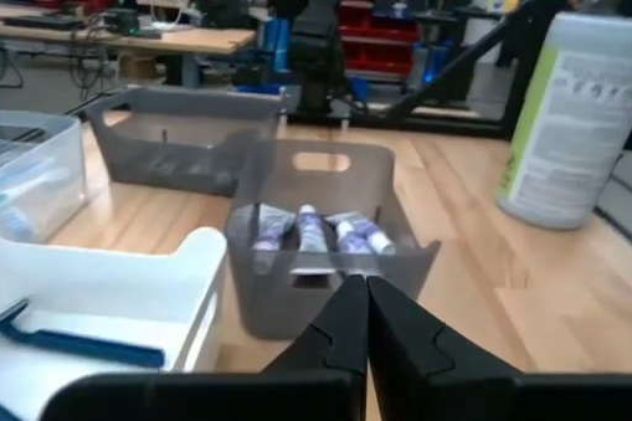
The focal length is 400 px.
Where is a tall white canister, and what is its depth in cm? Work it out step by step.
Position in the image: (581, 112)
Edge pixels: (528, 89), (627, 135)
Apparent size = sqrt((627 - 528)^2 + (135 - 89)^2) = 109 px
Actual size ≈ 10.7 cm
Depth = focal length * actual size / apparent size = 400 * 10.7 / 109 = 39.3 cm
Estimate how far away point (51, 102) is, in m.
3.157
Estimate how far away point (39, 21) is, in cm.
181.8
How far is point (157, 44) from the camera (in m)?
1.742
